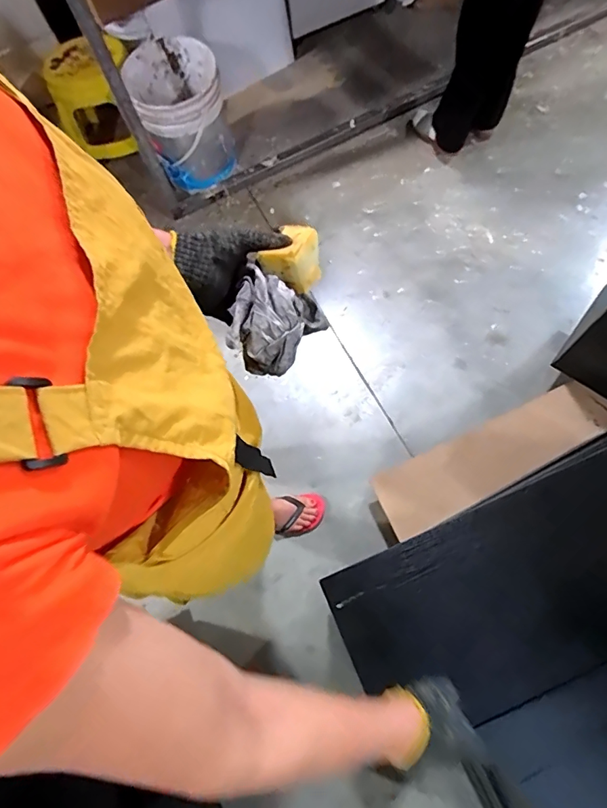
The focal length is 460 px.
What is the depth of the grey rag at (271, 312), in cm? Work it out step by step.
Edge pixels: (243, 277), (327, 329)
Actual span ≈ 11.0 cm
Span in pixels = √((327 − 243)² + (329 − 277)²) = 99 px
Depth = focal length × actual span ÷ span in pixels = 460 × 11.0 ÷ 99 = 51.1 cm
